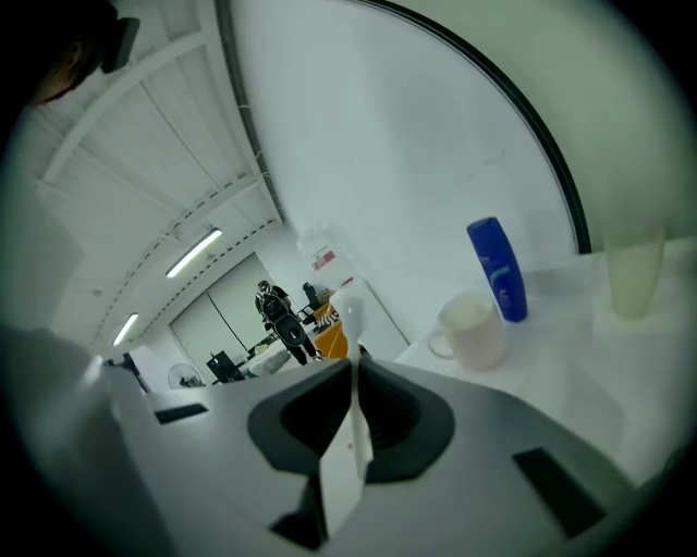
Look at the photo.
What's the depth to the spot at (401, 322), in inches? roughly 42.3 inches
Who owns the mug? I can't tell from the photo who owns the mug.
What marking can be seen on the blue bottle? The blue bottle has some light-coloured lettering on its side.
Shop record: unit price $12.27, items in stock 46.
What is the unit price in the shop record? The unit price in the shop record is $12.27.
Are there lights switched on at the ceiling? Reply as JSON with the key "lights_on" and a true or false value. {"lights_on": true}
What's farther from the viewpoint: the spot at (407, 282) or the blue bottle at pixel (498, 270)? the spot at (407, 282)
